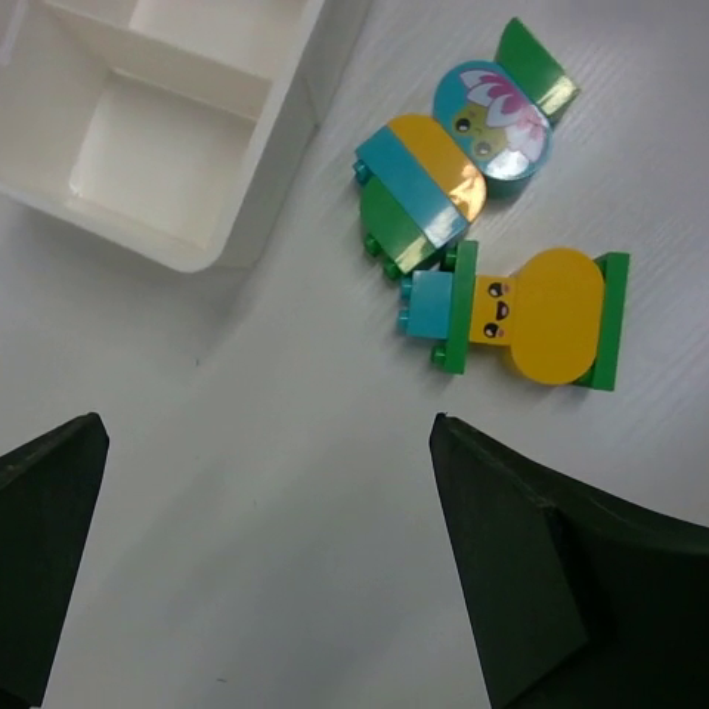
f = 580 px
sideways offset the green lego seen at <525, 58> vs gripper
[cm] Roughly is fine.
12 cm to the right
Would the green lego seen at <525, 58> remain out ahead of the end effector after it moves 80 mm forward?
yes
